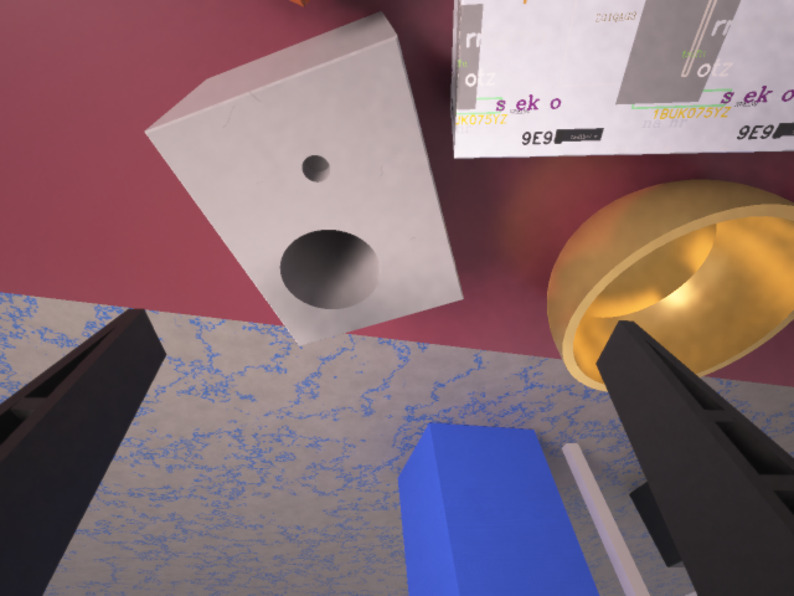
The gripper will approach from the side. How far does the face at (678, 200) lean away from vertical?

6°

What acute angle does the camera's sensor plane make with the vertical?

49°

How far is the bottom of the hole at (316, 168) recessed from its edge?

0.7 centimeters

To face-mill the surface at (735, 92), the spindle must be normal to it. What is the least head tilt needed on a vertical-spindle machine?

10°

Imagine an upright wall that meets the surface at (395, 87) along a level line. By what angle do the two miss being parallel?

90°

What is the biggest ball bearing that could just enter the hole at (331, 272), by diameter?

3.0 centimeters

